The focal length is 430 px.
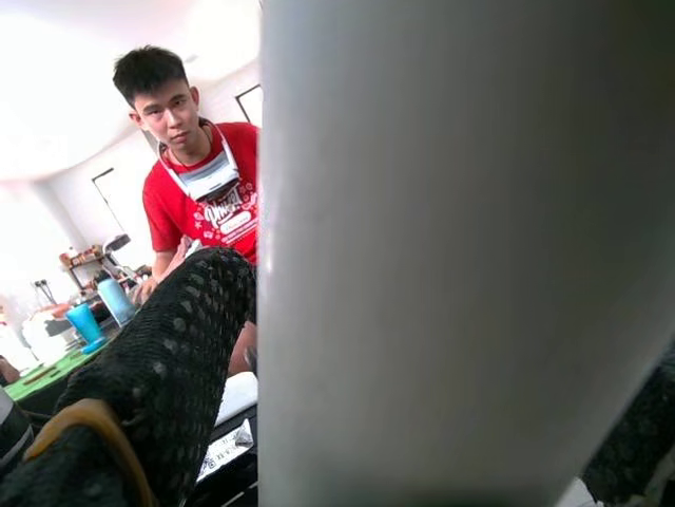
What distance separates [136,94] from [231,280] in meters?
1.37

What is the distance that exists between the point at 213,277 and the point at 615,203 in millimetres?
64

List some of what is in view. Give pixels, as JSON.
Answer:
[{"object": "red shirt", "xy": [206, 206]}]

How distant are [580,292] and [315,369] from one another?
0.04 m

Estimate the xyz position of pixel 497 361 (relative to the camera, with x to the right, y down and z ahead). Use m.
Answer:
(0.020, 0.014, 0.054)

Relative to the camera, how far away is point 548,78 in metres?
0.04

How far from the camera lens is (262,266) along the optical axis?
0.06 metres

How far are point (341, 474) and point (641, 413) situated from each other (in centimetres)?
4.6

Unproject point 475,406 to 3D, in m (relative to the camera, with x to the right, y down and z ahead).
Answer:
(0.018, 0.021, 0.056)

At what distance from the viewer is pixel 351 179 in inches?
2.13

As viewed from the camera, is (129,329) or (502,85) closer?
(502,85)

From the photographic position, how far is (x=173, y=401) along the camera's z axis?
6.0 cm

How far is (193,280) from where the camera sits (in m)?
0.07

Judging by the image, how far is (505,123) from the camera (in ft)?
0.17

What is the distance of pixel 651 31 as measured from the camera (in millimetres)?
41

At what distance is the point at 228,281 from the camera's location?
8.3 centimetres
